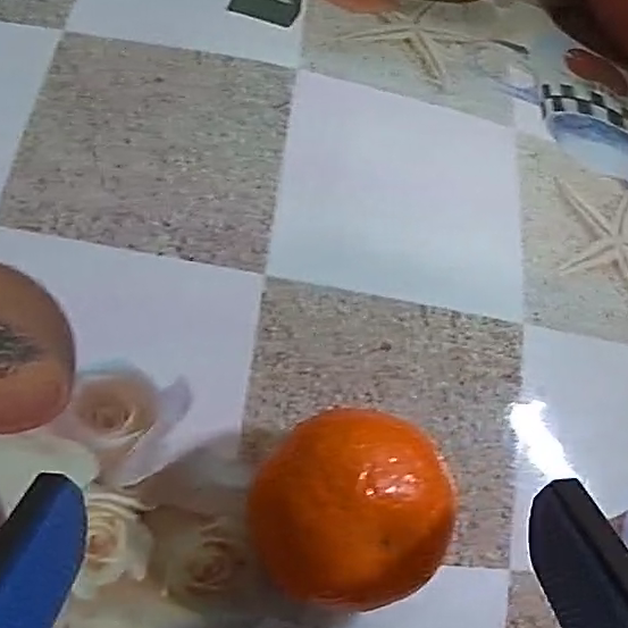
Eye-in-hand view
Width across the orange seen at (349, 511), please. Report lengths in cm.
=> 4 cm
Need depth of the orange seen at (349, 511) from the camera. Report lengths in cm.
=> 12 cm
